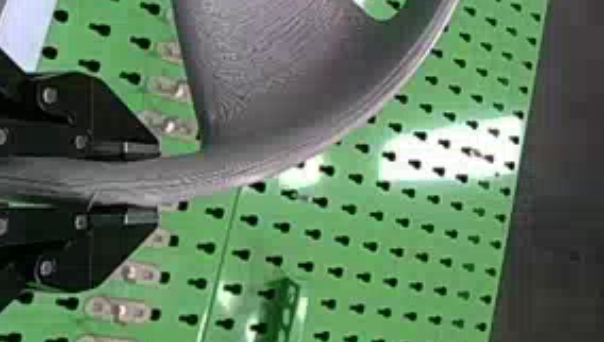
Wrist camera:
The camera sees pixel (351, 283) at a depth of 70.7 cm.
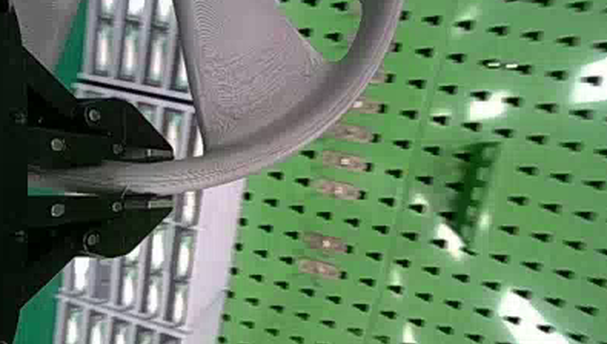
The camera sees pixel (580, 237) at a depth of 51.0 cm.
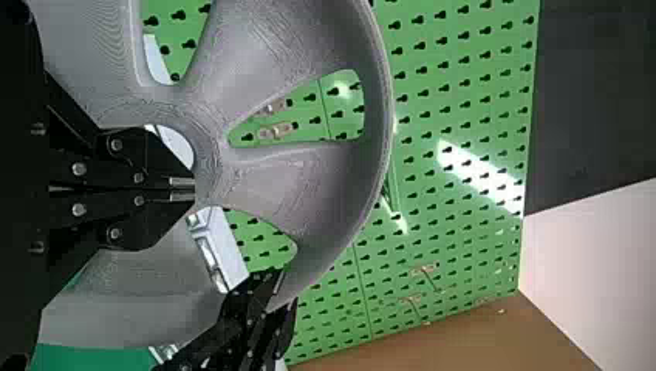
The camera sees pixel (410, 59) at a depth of 70.0 cm.
